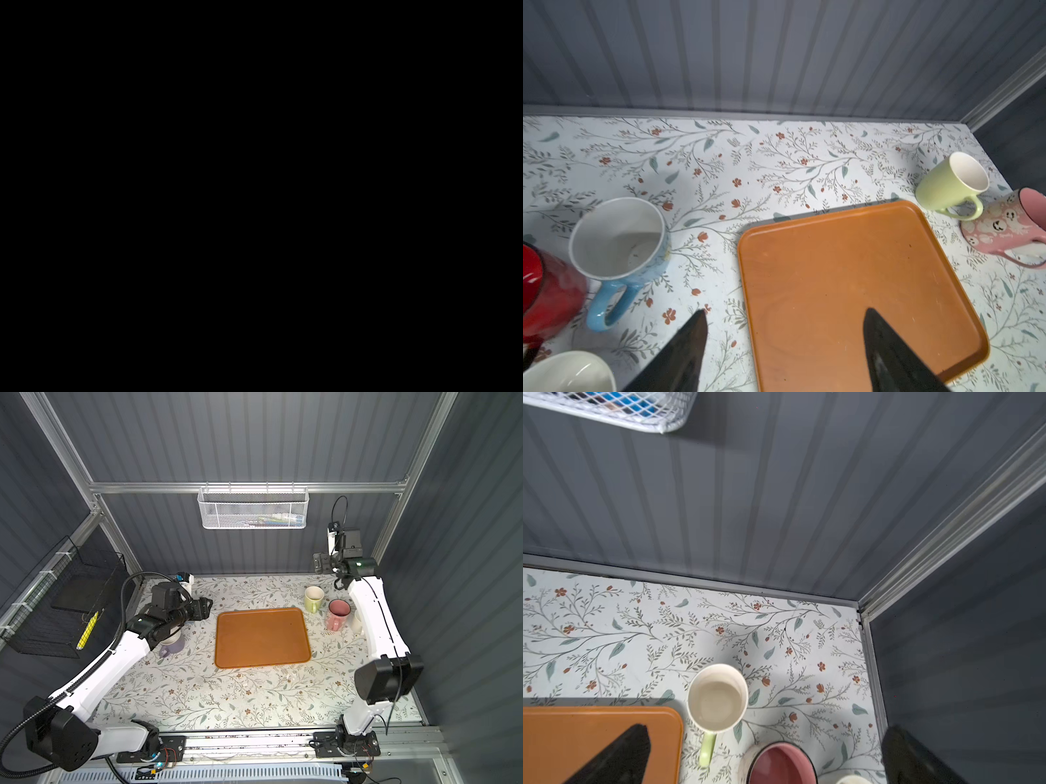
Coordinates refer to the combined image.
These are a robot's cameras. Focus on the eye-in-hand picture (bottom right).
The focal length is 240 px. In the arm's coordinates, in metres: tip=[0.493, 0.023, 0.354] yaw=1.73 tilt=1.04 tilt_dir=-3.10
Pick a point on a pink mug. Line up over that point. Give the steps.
Pink mug: pixel (781, 780)
Spot straight below the gripper: (724, 756)
Offset right in the picture ≈ 0.091 m
Offset up in the picture ≈ -0.028 m
Picture right, in the arm's axes = (cos(yaw), sin(yaw)) = (cos(1.73), sin(1.73)) = (-0.159, 0.987)
Picture up, in the arm's axes = (-sin(yaw), cos(yaw)) = (-0.987, -0.159)
Move = offset right × picture right + offset up × picture up = 0.091 × (-0.159, 0.987) + (-0.028) × (-0.987, -0.159) = (0.013, 0.094) m
Goal = tip + move = (0.493, 0.023) + (0.013, 0.094) = (0.506, 0.117) m
Distance to move = √(0.013² + 0.094²) = 0.095 m
Lined up before moving (within 0.02 m)? 0.095 ≥ 0.02, so no
